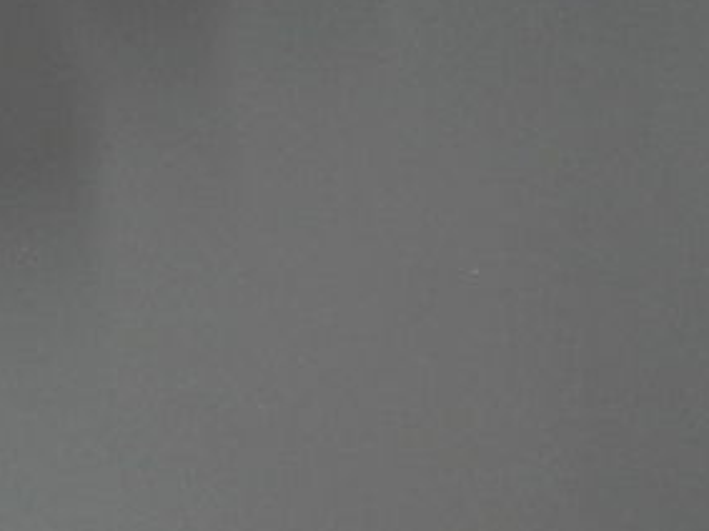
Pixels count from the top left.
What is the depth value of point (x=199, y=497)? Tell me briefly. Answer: The camera is separated from point (x=199, y=497) by 392 mm.
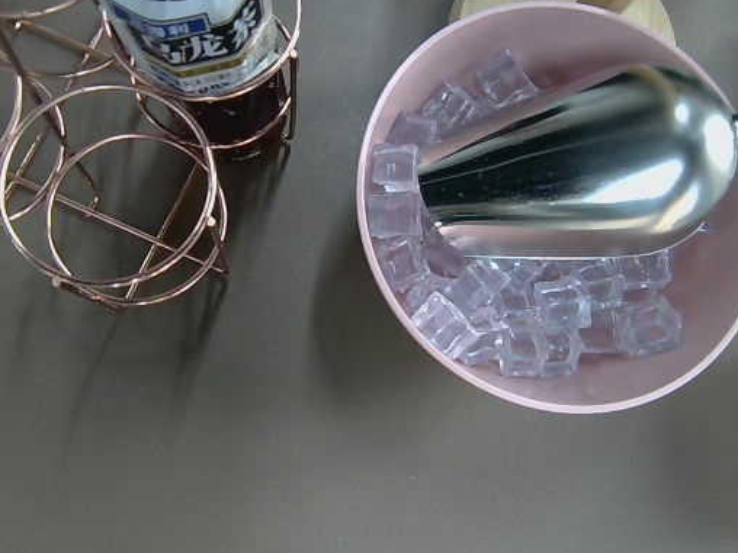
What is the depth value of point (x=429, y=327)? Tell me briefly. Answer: The camera is separated from point (x=429, y=327) by 331 mm.
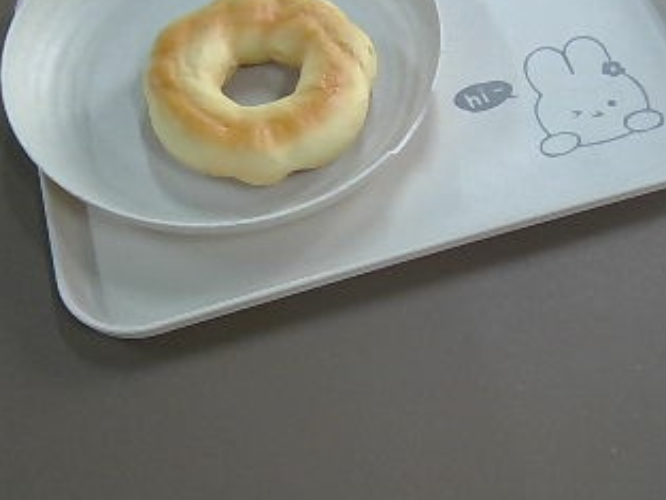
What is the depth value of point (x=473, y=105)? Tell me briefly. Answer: The camera is separated from point (x=473, y=105) by 463 mm.
